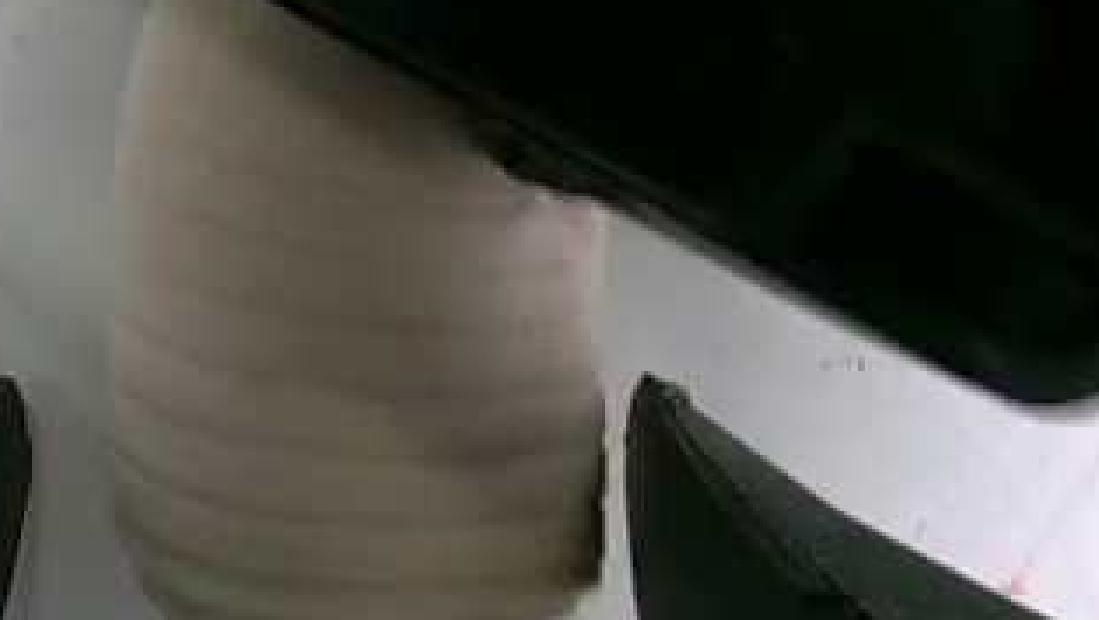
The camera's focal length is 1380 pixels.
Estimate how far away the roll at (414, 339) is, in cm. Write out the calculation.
True size ≈ 4.7 cm
Edge pixels: (110, 339), (600, 339)
Size in the image = 600 - 110 = 490 px
Depth = focal length * true size / size in the image = 1380 * 4.7 / 490 = 13.2 cm
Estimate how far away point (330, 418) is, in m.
0.124
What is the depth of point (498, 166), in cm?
12.3
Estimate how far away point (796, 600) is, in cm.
8.8
